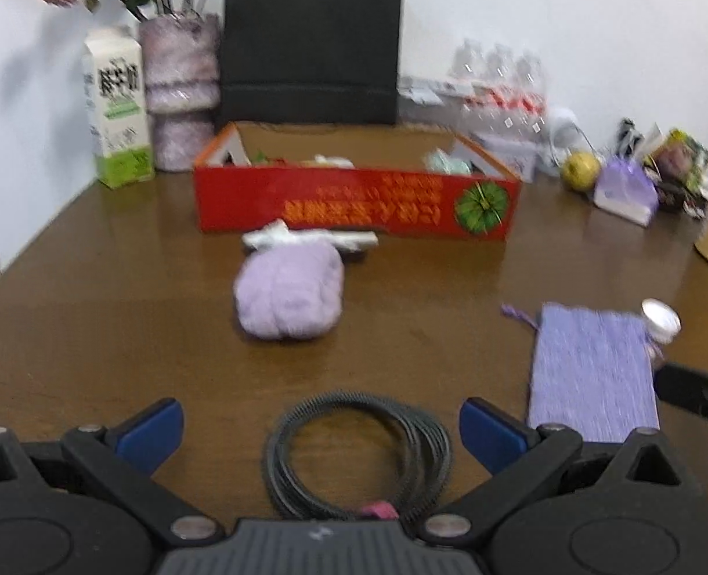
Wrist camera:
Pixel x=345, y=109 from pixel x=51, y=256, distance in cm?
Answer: Approx. 44 cm
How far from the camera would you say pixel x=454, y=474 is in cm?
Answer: Approx. 20 cm
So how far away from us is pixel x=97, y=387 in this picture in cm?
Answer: Approx. 23 cm
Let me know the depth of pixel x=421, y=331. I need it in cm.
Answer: Approx. 30 cm
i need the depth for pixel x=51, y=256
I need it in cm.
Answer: Approx. 36 cm
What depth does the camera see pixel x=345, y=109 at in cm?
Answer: Approx. 59 cm
